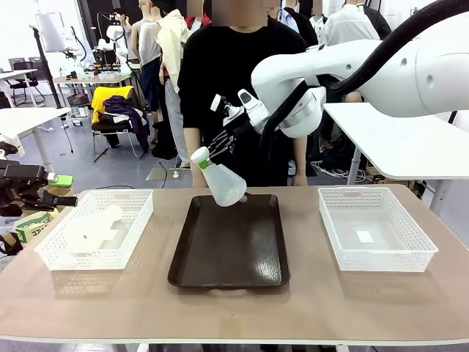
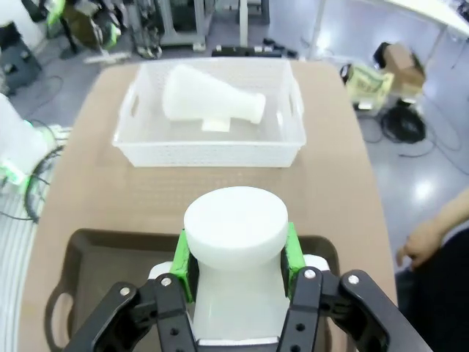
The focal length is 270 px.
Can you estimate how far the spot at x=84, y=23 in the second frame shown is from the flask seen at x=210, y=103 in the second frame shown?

2.35 m

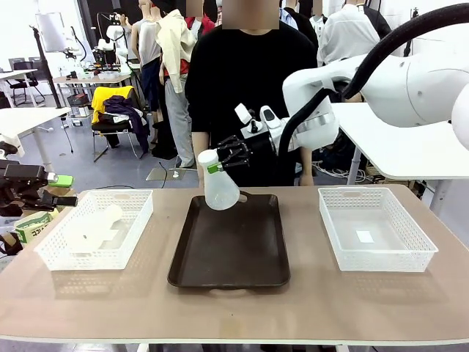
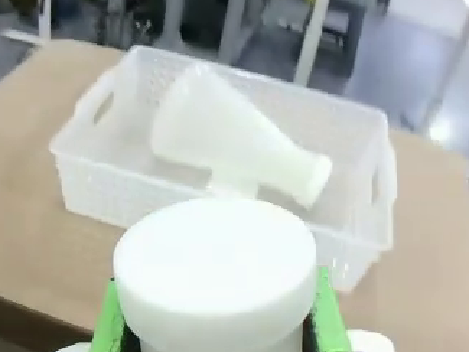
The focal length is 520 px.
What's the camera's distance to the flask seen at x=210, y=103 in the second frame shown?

0.43 m

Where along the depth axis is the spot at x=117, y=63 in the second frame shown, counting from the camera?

2.04 m

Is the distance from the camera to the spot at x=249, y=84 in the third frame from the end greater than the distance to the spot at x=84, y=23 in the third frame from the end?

no

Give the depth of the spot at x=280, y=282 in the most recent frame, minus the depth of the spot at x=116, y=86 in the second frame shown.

-0.43 m

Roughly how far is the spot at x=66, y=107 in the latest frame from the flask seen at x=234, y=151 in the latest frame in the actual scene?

0.22 m

